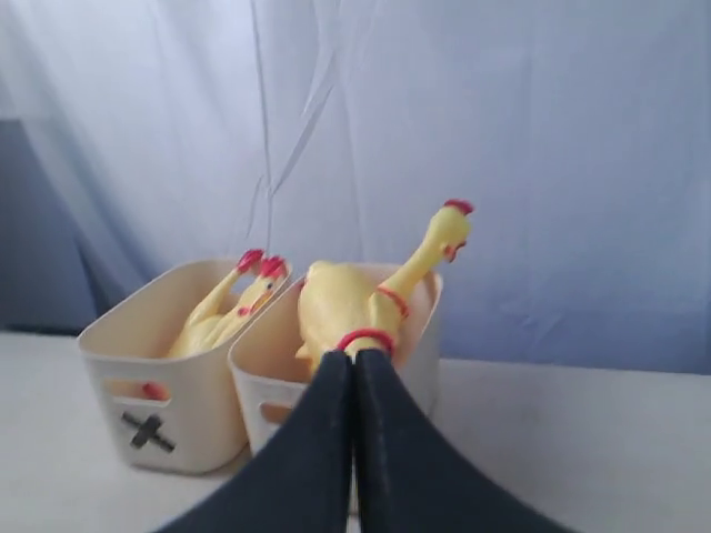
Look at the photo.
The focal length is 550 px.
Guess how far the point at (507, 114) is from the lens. 28.1 inches
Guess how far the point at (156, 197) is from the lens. 37.9 inches
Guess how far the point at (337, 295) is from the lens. 19.6 inches
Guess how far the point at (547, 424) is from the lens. 23.9 inches
